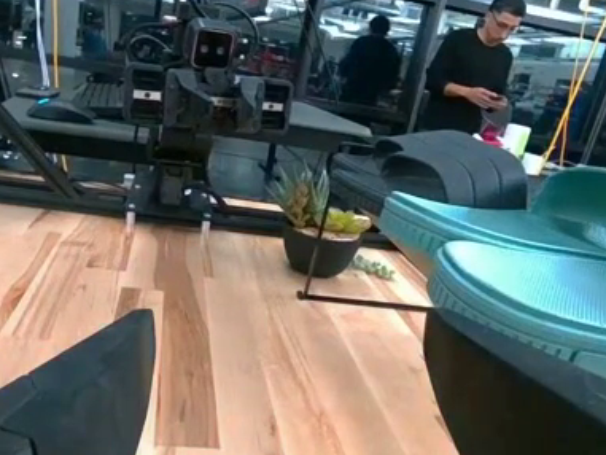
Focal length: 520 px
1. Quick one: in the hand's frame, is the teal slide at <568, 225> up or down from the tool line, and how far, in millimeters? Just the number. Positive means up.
-52
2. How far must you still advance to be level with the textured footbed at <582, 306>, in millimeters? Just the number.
86
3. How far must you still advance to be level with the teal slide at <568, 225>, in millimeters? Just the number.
222
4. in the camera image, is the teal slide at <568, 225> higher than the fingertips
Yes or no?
Yes
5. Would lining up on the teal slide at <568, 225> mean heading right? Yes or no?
Yes
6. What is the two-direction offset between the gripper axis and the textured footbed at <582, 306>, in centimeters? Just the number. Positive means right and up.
+12.1, -4.0
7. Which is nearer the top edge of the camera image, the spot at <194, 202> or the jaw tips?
The spot at <194, 202>
